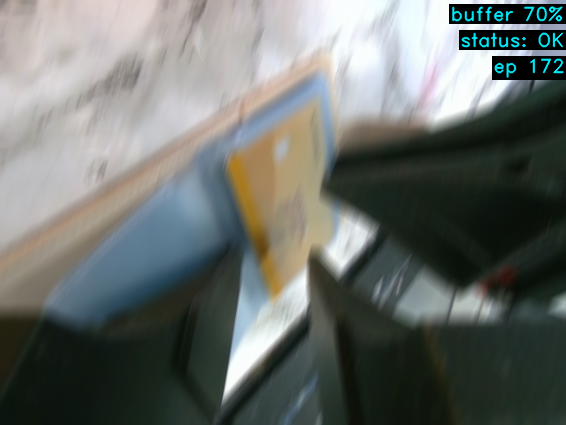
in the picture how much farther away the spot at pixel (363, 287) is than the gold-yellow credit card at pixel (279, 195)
0.161 m
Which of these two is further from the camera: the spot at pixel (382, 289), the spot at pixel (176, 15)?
the spot at pixel (382, 289)
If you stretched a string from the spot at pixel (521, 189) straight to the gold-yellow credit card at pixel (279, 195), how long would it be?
0.092 m
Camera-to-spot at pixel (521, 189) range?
0.124 m
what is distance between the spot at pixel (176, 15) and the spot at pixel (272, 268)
0.109 m
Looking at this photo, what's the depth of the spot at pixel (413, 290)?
0.448 m
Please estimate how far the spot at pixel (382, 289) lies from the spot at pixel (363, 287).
0.047 m
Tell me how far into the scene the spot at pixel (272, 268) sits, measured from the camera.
0.165 m
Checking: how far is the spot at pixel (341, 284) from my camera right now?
0.103 m
